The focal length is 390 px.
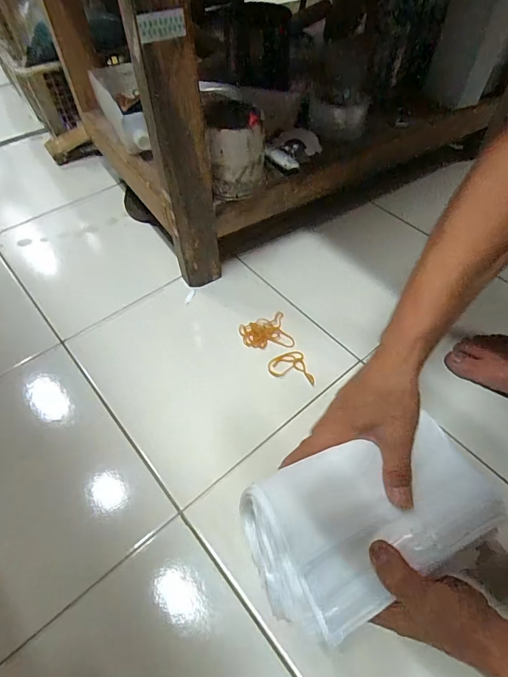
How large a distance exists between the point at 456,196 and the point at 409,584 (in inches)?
12.37

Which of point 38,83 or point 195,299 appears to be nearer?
point 195,299

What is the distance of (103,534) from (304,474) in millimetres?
284

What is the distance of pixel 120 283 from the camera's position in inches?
29.93

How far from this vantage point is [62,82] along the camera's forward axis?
786 mm

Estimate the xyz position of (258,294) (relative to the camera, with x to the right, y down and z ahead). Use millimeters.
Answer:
(9, -71, 624)

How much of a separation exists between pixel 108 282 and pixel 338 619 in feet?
2.145

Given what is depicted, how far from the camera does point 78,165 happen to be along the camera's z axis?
2.815 feet

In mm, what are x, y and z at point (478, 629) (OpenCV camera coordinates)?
(160, 207, 276)

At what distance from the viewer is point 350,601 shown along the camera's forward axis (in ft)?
0.955

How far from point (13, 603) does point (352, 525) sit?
357 mm

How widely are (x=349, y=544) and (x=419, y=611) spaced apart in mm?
62

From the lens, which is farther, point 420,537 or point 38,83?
point 38,83

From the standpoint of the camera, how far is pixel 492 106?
710mm

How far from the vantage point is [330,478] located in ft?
1.057

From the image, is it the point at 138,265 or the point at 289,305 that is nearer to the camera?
the point at 289,305

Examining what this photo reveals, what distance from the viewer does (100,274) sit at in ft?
2.439

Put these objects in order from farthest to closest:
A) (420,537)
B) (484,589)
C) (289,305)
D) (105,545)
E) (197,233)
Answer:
(289,305), (197,233), (105,545), (484,589), (420,537)

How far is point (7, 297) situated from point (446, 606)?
746 millimetres

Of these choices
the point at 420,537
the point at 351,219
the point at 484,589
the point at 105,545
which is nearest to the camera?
the point at 420,537

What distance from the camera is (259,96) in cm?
65.9

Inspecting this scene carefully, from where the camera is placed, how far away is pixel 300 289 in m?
0.626

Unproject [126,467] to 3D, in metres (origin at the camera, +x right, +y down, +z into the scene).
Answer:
(-0.163, 0.164, 0.512)
